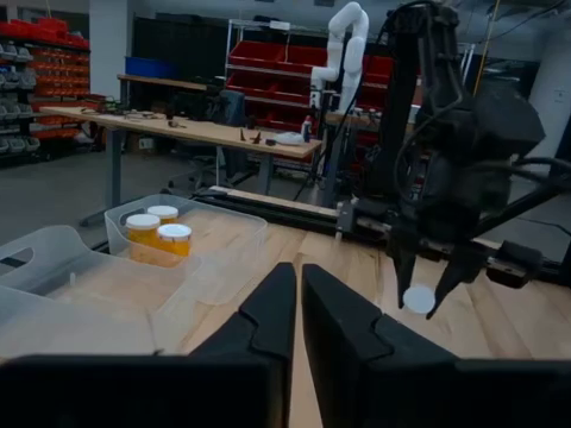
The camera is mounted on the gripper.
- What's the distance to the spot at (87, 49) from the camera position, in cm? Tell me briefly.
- Relative to the camera, the spot at (87, 49) sits at a depth of 436.8 centimeters.
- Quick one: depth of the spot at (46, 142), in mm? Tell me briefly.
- Looking through the camera, the spot at (46, 142) is about 4028 millimeters away.
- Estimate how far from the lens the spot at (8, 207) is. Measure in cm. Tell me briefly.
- The spot at (8, 207) is at a depth of 274.6 centimeters.
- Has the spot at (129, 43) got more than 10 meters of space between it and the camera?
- nope
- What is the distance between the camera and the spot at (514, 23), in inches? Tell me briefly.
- In camera coordinates, the spot at (514, 23) has a depth of 178.6 inches.
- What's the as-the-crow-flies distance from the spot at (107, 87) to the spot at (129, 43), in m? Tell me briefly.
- The distance separating the spot at (107, 87) and the spot at (129, 43) is roughly 0.602 meters.
